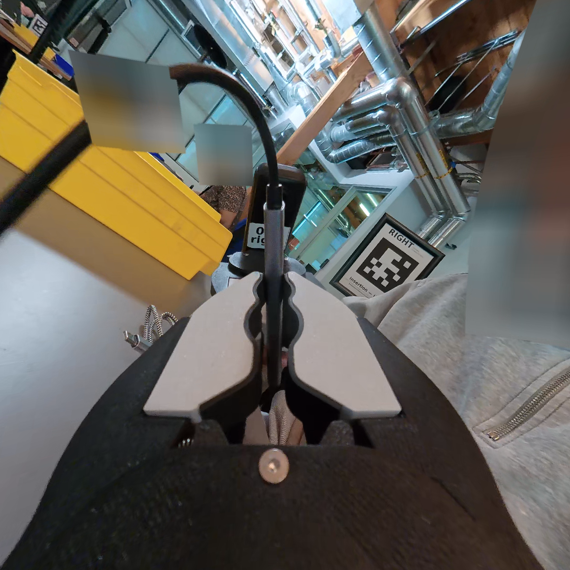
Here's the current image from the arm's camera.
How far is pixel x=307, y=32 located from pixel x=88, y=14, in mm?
3323

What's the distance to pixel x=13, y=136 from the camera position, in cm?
27.5

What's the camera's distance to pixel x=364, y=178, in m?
3.959

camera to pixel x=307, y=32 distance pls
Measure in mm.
3295

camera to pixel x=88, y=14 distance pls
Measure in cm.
96.0

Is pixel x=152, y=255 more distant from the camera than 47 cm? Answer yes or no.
no

